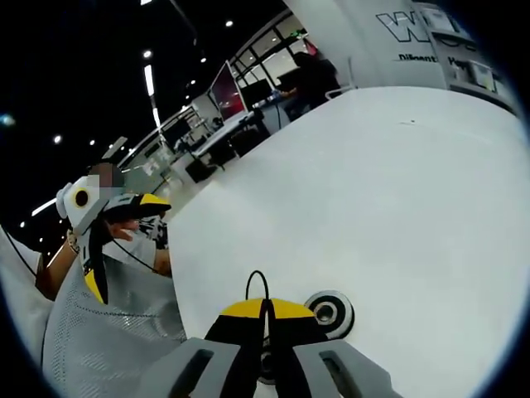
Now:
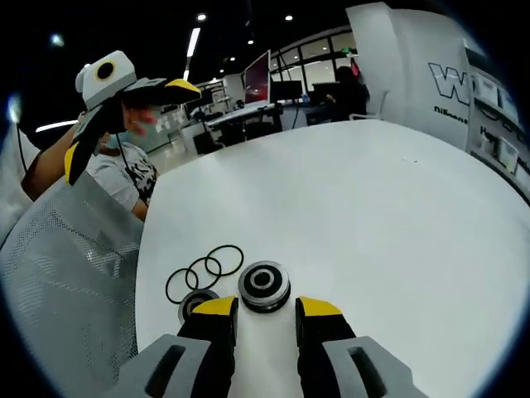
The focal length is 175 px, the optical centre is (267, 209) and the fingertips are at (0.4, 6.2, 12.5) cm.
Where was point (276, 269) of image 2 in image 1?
[335, 299]
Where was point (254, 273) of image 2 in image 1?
[316, 307]
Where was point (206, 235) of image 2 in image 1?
[236, 265]
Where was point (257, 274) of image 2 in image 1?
[319, 308]
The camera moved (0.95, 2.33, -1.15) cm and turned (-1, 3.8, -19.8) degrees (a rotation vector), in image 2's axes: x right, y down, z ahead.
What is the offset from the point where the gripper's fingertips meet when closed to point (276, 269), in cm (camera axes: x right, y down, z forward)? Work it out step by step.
Same point in image 1: (335, 299)
Lens distortion: too large to triangulate
Depth ≈ 13.6 cm
Right of the camera ≈ 0.7 cm
Down from the camera ≈ 4.9 cm
Offset = (right, down, depth) - fingertips = (0.7, 4.9, 13.6) - (0.4, 6.2, 12.5) = (0.3, -1.3, 1.1) cm
Between the fingers? maybe
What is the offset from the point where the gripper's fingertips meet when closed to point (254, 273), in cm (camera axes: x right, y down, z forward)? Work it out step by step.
Same point in image 1: (316, 307)
Lens distortion: too large to triangulate
Depth ≈ 13.8 cm
Right of the camera ≈ -1.0 cm
Down from the camera ≈ 5.2 cm
Offset = (right, down, depth) - fingertips = (-1.0, 5.2, 13.8) - (0.4, 6.2, 12.5) = (-1.4, -1.0, 1.3) cm
Between the fingers? maybe
